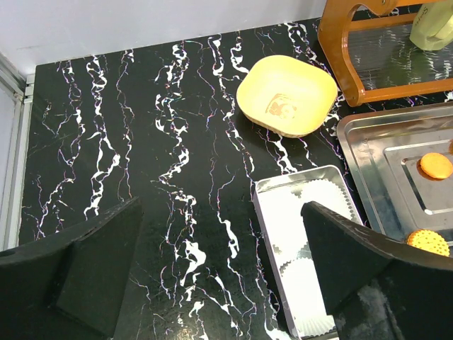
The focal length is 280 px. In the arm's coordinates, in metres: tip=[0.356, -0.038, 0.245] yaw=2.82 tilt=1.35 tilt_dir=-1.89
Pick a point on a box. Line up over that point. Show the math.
Box: at (269, 193)
Going straight down, the gripper lands at: (230, 271)
Offset right in the picture ≈ 0.053 m
Offset up in the picture ≈ 0.095 m
Picture right, in the arm's axes = (cos(yaw), sin(yaw)) = (cos(2.82), sin(2.82)) = (-0.949, 0.316)
Picture up, in the arm's axes = (-sin(yaw), cos(yaw)) = (-0.316, -0.949)
Move = offset right × picture right + offset up × picture up = 0.053 × (-0.949, 0.316) + 0.095 × (-0.316, -0.949) = (-0.080, -0.073) m
Goal = tip + move = (0.356, -0.038) + (-0.080, -0.073) = (0.276, -0.111) m
Distance to move = √((-0.080)² + (-0.073)²) = 0.108 m
Lined up to begin with (within 0.02 m)? 0.108 ≥ 0.02, so no
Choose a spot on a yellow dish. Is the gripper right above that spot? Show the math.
Yellow dish: at (287, 95)
Going straight down, the gripper lands at: (230, 271)
Offset right in the picture ≈ 0.097 m
Offset up in the picture ≈ 0.284 m
Picture right, in the arm's axes = (cos(yaw), sin(yaw)) = (cos(2.82), sin(2.82)) = (-0.949, 0.316)
Picture up, in the arm's axes = (-sin(yaw), cos(yaw)) = (-0.316, -0.949)
Move = offset right × picture right + offset up × picture up = 0.097 × (-0.949, 0.316) + 0.284 × (-0.316, -0.949) = (-0.182, -0.239) m
Goal = tip + move = (0.356, -0.038) + (-0.182, -0.239) = (0.174, -0.277) m
Distance to move = √((-0.182)² + (-0.239)²) = 0.300 m
Lined up (within 0.02 m)? 0.300 ≥ 0.02, so no
